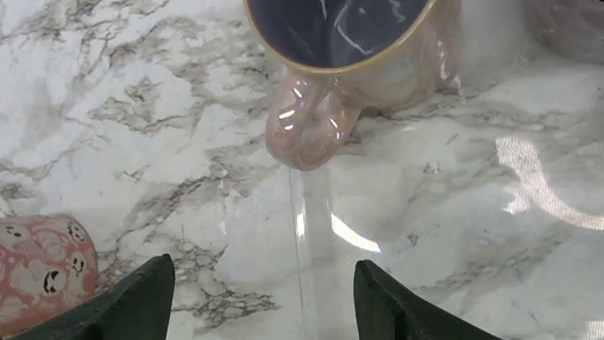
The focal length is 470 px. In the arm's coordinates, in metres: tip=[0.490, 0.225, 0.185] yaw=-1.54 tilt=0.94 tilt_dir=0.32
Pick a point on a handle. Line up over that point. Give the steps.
Handle: pixel (301, 94)
Where the gripper would land: (368, 243)
Error right in the picture: about -0.007 m
Error up in the picture: about 0.072 m
Picture right, in the arm's axes = (cos(yaw), sin(yaw)) = (cos(-1.54), sin(-1.54)) = (0.031, -1.000)
Picture up, in the arm's axes = (-sin(yaw), cos(yaw)) = (1.000, 0.031)
Move = error right * picture right + error up * picture up = -0.007 * (0.031, -1.000) + 0.072 * (1.000, 0.031) = (0.072, 0.009) m
New position = tip + move = (0.490, 0.225) + (0.072, 0.009) = (0.562, 0.234) m
Length of the move = sqrt(0.072^2 + 0.009^2) = 0.073 m
Lined up already (within 0.02 m)? 0.073 >= 0.02, so no
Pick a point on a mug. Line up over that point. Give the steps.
Mug: pixel (353, 1)
Where the gripper would land: (368, 243)
Error right in the picture: about -0.002 m
Error up in the picture: about 0.151 m
Picture right, in the arm's axes = (cos(yaw), sin(yaw)) = (cos(-1.54), sin(-1.54)) = (0.031, -1.000)
Picture up, in the arm's axes = (-sin(yaw), cos(yaw)) = (1.000, 0.031)
Move = error right * picture right + error up * picture up = -0.002 * (0.031, -1.000) + 0.151 * (1.000, 0.031) = (0.151, 0.007) m
New position = tip + move = (0.490, 0.225) + (0.151, 0.007) = (0.641, 0.232) m
Length of the move = sqrt(0.151^2 + 0.007^2) = 0.151 m
Lined up already (within 0.02 m)? 0.151 >= 0.02, so no
